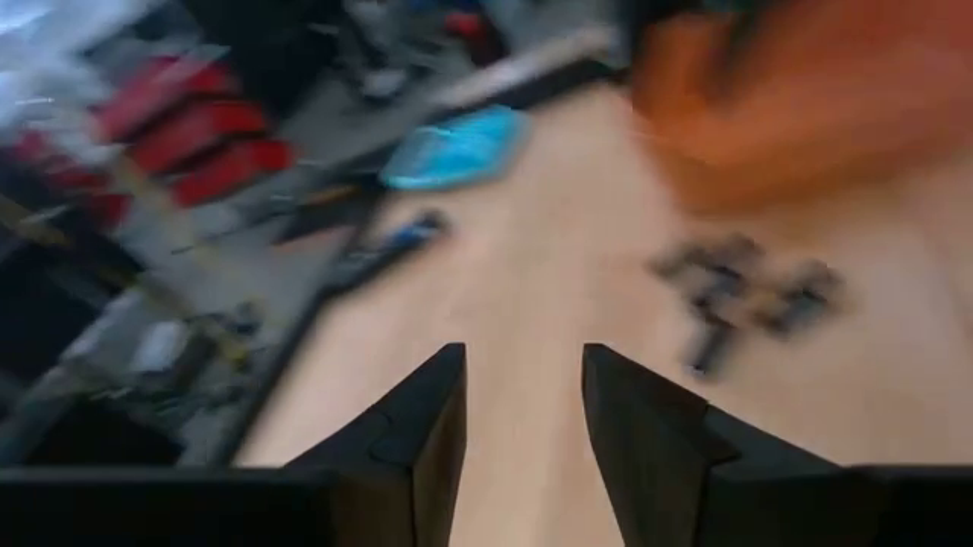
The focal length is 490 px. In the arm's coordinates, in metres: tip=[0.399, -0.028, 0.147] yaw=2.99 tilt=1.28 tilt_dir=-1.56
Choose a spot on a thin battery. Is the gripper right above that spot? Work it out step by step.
Thin battery: pixel (367, 260)
Where the gripper would land: below the image
Offset right in the image: about -0.231 m
Offset up in the image: about 0.337 m
Image right, in the arm's axes = (cos(yaw), sin(yaw)) = (cos(2.99), sin(2.99)) = (-0.989, 0.151)
Image up, in the arm's axes = (-sin(yaw), cos(yaw)) = (-0.151, -0.989)
Move = offset right * image right + offset up * image up = -0.231 * (-0.989, 0.151) + 0.337 * (-0.151, -0.989) = (0.178, -0.368) m
Target = tip + move = (0.399, -0.028) + (0.178, -0.368) = (0.577, -0.396) m
Distance to move = sqrt(0.178^2 + (-0.368)^2) = 0.409 m
Lined up (within 0.02 m)? 0.409 >= 0.02, so no
